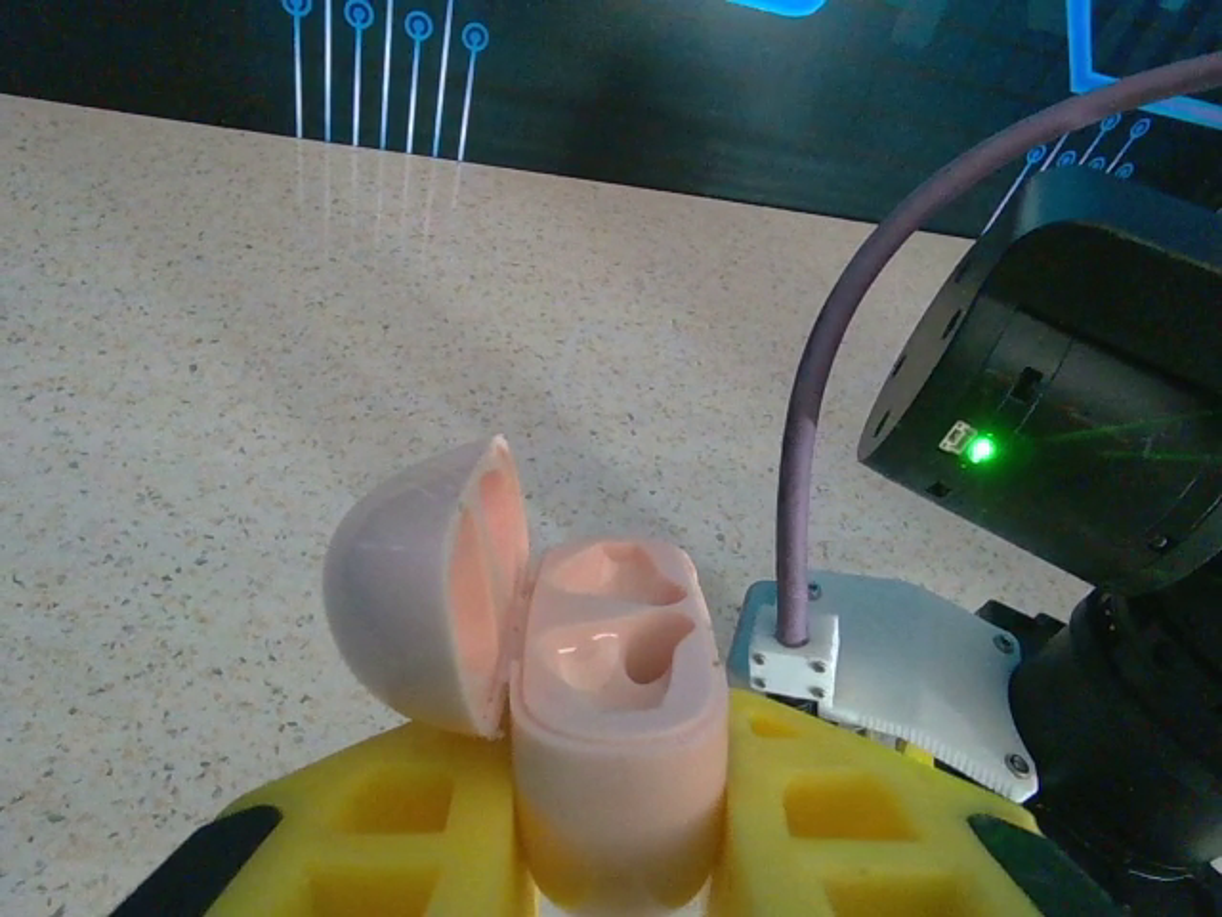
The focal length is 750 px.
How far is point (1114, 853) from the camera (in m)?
0.17
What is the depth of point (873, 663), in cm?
19.6
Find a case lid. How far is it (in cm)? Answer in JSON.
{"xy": [430, 554], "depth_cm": 6.3}
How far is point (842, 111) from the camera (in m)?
0.59
